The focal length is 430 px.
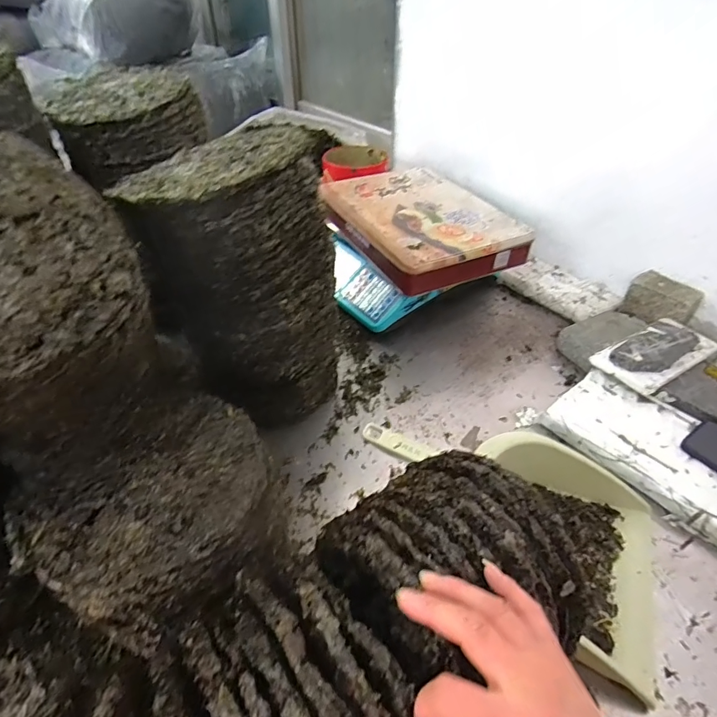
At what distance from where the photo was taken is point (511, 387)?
741 millimetres

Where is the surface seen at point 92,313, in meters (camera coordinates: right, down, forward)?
(-0.187, -0.032, 0.306)

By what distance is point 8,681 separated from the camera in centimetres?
41.0

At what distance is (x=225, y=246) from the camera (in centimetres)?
40.8

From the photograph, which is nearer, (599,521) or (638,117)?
(599,521)

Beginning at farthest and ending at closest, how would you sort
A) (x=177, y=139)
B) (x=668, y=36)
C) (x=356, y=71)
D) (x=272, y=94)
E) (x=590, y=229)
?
(x=272, y=94) → (x=356, y=71) → (x=590, y=229) → (x=668, y=36) → (x=177, y=139)

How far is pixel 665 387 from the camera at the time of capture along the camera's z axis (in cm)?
67.6

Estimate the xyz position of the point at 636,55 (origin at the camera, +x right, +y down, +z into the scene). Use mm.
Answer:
(485, -529, 757)

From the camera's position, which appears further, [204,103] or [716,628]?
[204,103]

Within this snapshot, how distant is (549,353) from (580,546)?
38.4 centimetres

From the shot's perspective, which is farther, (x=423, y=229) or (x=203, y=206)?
(x=423, y=229)

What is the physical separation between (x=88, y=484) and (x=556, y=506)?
0.522m

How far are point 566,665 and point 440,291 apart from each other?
67.6 cm

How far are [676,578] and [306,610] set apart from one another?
1.517ft

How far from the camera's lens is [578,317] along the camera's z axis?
0.867 meters

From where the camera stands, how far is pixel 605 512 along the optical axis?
55.5cm

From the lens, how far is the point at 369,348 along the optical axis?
81.6 cm

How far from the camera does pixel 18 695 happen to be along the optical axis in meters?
0.404

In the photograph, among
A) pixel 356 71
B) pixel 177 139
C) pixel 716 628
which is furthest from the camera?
pixel 356 71

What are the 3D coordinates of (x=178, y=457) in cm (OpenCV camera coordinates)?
(-16.7, 9.2, 40.1)

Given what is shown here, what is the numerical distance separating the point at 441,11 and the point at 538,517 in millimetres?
1138

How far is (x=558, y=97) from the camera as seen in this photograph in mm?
925

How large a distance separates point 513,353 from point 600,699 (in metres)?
0.520
